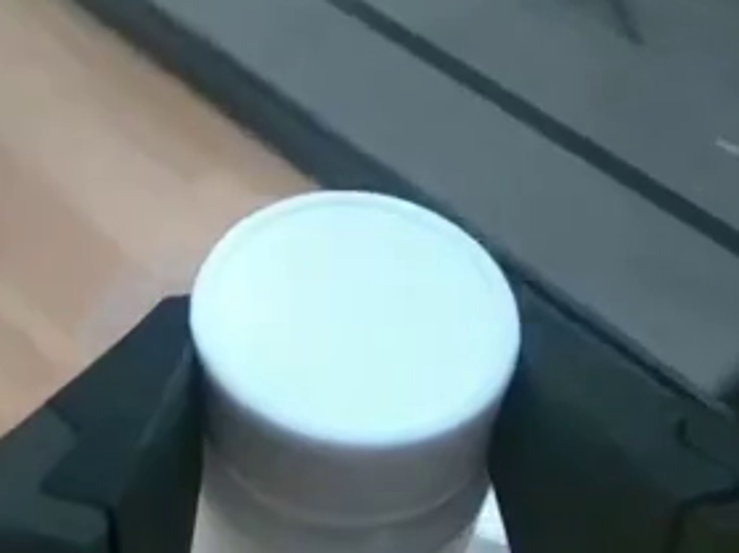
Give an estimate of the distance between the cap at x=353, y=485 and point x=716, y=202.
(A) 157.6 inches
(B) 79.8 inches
(B) 79.8 inches

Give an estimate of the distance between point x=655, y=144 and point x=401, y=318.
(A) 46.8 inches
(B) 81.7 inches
(B) 81.7 inches

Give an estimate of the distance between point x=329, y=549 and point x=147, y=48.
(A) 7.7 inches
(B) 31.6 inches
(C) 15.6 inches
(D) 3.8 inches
(C) 15.6 inches

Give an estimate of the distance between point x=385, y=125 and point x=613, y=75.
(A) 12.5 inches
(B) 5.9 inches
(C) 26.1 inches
(C) 26.1 inches

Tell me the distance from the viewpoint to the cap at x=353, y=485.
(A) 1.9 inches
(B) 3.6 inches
(B) 3.6 inches

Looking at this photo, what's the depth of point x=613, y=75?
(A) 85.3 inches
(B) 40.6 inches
(A) 85.3 inches

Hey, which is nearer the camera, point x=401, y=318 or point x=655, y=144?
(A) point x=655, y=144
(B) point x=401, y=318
(B) point x=401, y=318

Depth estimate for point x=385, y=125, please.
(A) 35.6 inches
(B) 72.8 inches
(B) 72.8 inches

